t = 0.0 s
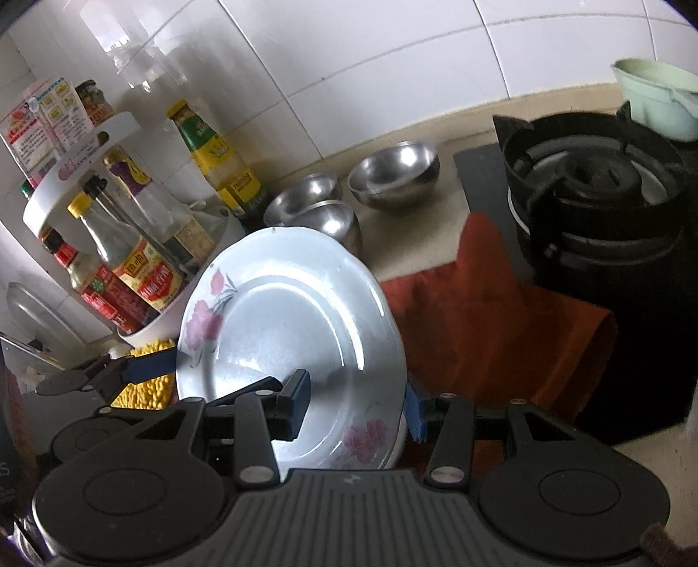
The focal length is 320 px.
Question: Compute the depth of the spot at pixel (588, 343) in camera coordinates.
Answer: Approx. 15.0cm

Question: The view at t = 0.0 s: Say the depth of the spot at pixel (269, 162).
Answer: Approx. 52.4cm

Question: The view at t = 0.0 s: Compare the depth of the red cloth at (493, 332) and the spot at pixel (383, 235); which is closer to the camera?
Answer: The red cloth at (493, 332)

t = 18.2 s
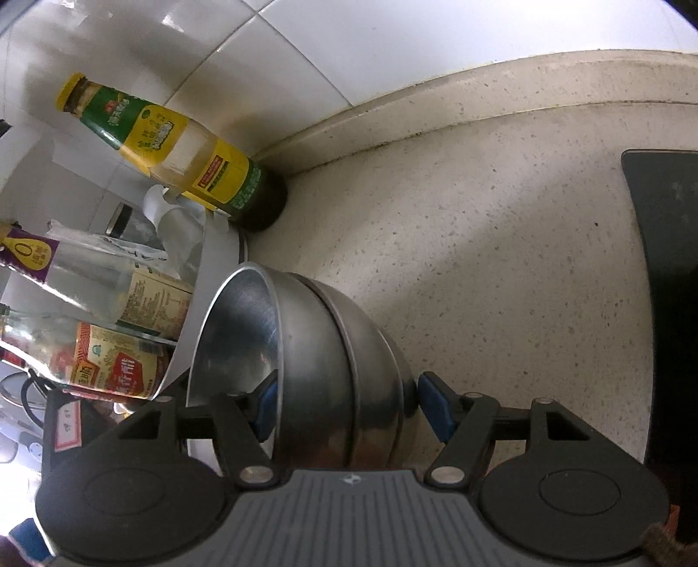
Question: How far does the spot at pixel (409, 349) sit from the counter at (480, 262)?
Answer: Approx. 7.0cm

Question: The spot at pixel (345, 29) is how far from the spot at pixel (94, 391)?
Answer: Approx. 37.1cm

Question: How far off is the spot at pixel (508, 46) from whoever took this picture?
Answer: Approx. 15.6cm

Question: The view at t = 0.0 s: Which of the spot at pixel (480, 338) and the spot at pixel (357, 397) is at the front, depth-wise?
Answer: The spot at pixel (357, 397)

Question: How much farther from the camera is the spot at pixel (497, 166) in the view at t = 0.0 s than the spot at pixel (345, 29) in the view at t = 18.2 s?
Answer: 17.4cm

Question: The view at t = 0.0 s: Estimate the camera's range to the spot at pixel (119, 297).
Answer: Approx. 38.4cm

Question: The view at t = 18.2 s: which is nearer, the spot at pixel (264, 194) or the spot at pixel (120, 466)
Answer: The spot at pixel (120, 466)

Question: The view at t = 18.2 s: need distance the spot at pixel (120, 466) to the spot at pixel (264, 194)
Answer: Approx. 30.0cm

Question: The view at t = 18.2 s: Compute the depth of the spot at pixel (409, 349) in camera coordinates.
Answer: Approx. 20.0cm

